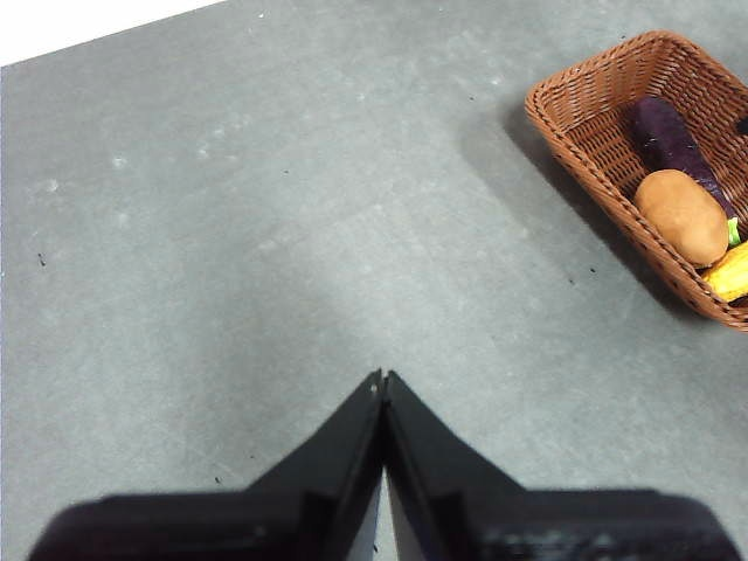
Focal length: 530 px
If the left half of the photo were blacked out, could you still see the round tan potato? Return JSON. -> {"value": "yes"}
To turn away from the round tan potato, should the wrist camera pan right or left? Return JSON. -> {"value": "left"}
